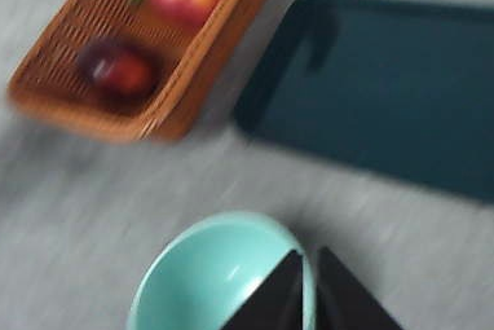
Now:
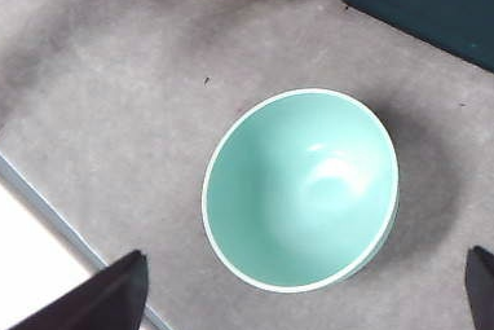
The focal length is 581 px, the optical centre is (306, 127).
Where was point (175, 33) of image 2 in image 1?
[92, 191]
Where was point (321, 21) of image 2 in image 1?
[228, 157]
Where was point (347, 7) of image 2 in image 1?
[249, 142]
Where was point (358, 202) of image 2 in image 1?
hidden
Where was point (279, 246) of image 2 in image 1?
out of view
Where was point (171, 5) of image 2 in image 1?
[86, 166]
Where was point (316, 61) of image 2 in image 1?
[227, 194]
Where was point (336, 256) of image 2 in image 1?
out of view
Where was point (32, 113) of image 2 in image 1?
out of view
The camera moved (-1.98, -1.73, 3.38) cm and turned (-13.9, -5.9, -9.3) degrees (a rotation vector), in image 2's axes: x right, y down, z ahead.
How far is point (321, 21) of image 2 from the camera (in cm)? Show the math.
Same point in image 1: (228, 157)
Lens distortion: small
With the camera's turn undone = (228, 157) rotated by (13.9, 5.9, 9.3) degrees = (295, 7)
Parallax in x = 295 - 321 = -26 px
Pixels from centre = 295 - 306 = -11 px
Depth = (focal length · move right - pixels from centre · move ahead) / parallax = (581 · (-1.98) - (-11) · 3.38) / (-26) = (-1150.38 - (-37.18)) / (-26) = -1113.2 / (-26) = 42.8 cm
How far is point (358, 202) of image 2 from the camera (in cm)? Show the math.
Same point in image 1: hidden, so can't triangulate
Estimated depth ≈ 36.9 cm
